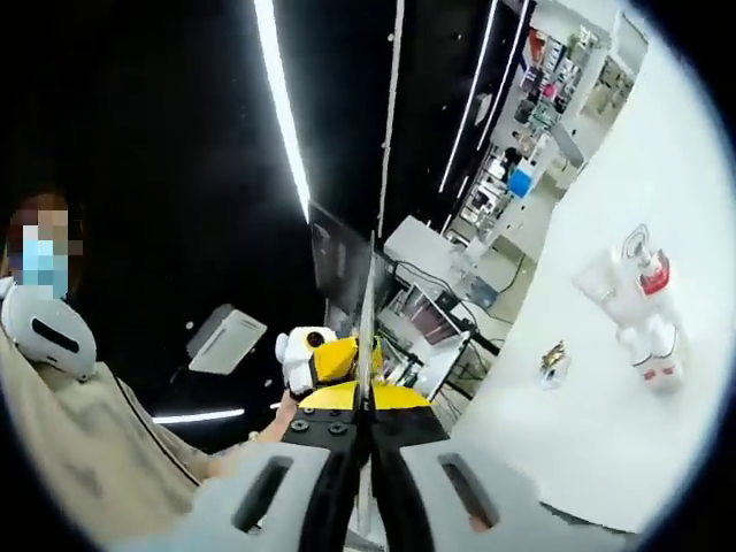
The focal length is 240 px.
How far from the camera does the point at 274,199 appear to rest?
7.312 feet

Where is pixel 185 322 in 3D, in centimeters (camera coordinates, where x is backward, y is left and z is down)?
(-209.5, 198.2, 51.6)

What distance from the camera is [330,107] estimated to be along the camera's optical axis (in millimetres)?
2026

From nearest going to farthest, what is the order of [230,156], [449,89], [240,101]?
[240,101], [230,156], [449,89]

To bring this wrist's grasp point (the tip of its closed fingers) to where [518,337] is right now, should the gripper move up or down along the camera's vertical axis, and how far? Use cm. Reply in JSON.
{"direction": "down", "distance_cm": 13.4}

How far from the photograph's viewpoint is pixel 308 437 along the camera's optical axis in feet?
0.202

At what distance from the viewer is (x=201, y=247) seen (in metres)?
1.865

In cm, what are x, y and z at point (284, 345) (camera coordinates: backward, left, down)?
(-28.5, 10.2, 8.8)

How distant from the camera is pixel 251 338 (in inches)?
112.91

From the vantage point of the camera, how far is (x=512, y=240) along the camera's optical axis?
2.693m

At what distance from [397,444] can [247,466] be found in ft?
0.142

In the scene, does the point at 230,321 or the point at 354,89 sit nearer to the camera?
the point at 354,89

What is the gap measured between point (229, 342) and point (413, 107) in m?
4.059

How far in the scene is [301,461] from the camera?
49 millimetres

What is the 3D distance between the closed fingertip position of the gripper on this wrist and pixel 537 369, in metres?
0.482

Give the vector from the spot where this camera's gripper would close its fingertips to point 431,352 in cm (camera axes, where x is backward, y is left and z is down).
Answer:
(-88.6, -28.3, 28.6)

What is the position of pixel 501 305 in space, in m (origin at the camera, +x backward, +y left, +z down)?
(-3.187, -2.029, 0.441)

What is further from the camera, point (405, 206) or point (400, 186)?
point (405, 206)

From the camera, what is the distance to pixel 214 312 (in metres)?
2.370

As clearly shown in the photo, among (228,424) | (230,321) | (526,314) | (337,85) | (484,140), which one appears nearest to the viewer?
(526,314)

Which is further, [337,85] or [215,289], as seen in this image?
[215,289]

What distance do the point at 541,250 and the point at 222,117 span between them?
3.512 meters

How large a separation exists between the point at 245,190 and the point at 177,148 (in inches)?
31.10

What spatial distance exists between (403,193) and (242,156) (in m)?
3.348

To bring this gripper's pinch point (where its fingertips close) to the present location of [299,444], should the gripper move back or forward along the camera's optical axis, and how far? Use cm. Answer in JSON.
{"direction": "back", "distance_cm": 7.0}

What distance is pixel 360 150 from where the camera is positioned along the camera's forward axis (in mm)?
2787

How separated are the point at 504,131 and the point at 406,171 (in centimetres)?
281.0
